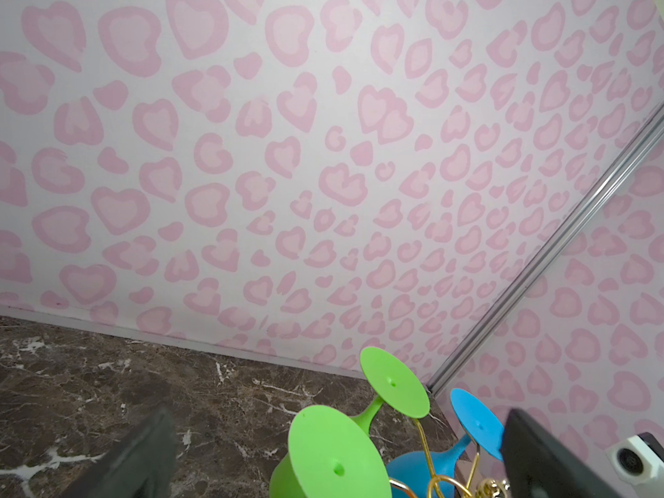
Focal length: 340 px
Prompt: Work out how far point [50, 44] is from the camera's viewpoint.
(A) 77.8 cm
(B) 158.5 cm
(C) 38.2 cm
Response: C

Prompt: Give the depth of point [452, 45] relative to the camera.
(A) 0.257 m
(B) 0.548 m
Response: B

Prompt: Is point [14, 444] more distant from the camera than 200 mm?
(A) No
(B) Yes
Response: B

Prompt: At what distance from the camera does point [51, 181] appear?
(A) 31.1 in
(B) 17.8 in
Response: B

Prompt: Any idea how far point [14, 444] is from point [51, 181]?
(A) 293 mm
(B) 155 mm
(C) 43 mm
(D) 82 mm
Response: A

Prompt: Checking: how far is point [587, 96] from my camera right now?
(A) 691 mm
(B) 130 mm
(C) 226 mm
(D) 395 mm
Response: A

